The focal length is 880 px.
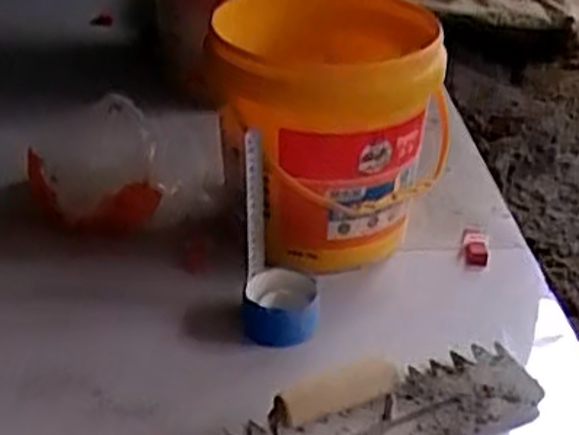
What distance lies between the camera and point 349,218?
0.912m

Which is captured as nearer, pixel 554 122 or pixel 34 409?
pixel 34 409

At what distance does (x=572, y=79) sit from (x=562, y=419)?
0.998 meters

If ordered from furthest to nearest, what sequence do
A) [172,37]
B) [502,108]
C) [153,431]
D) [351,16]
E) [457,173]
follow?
[502,108], [172,37], [457,173], [351,16], [153,431]

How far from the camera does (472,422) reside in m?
0.757

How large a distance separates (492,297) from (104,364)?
0.416m

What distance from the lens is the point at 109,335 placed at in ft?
2.819

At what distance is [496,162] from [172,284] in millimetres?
561

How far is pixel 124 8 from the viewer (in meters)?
1.471

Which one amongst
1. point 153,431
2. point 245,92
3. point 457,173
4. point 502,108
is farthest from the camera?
point 502,108

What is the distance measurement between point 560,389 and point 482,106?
0.703 m

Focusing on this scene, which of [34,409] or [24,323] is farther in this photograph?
[24,323]

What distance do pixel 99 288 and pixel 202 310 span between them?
0.115 metres

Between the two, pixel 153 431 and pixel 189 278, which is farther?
pixel 189 278

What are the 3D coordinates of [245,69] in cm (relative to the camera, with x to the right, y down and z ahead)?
(-4.3, -14.3, 85.6)

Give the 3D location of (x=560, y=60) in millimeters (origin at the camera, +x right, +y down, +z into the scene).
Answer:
(527, -305, 1694)

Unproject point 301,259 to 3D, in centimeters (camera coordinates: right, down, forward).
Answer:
(1.3, 4.6, 94.6)

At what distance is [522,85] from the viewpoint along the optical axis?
1.611 metres

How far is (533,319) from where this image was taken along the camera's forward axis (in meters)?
0.898

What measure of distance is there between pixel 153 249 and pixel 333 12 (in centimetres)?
32.7

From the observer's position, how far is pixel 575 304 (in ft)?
2.976

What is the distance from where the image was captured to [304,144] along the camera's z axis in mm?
884

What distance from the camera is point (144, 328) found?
864 millimetres
